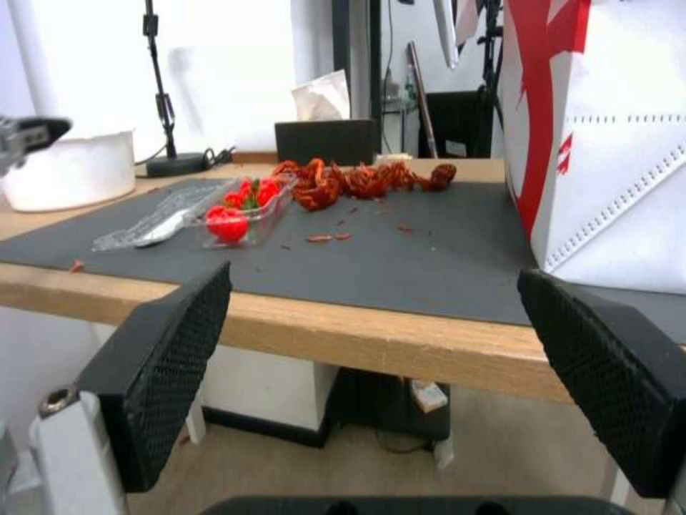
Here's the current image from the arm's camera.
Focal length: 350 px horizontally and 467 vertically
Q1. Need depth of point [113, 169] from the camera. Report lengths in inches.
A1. About 24.8 in.

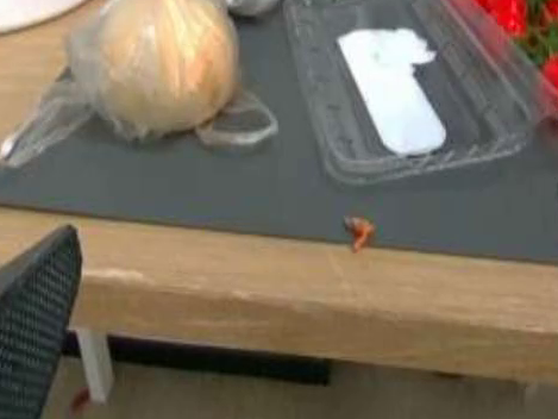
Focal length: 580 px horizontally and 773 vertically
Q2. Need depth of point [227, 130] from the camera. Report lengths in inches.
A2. About 12.6 in.

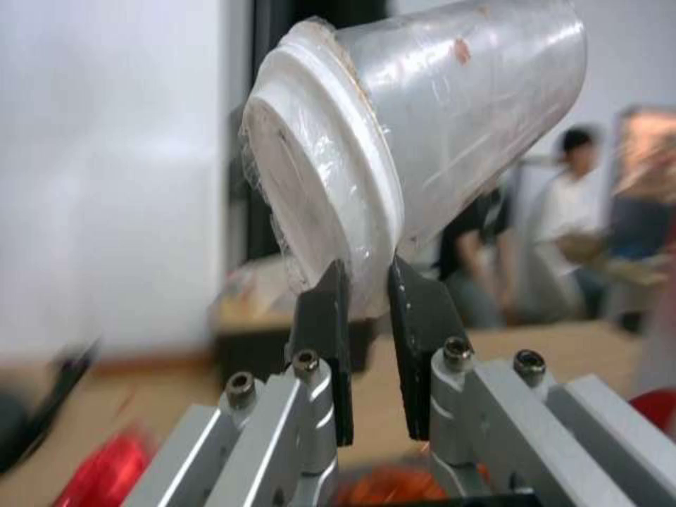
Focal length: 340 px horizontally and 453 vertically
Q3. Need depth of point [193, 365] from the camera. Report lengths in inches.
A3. About 19.7 in.

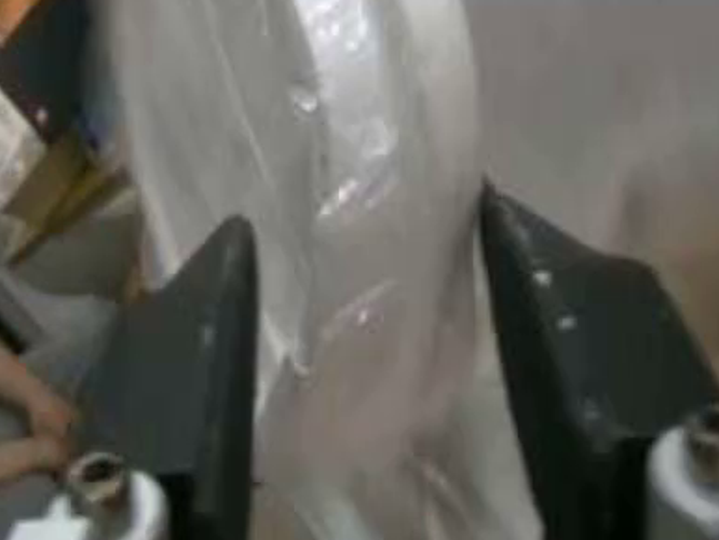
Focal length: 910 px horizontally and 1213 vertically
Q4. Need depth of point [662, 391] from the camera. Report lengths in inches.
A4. About 3.7 in.

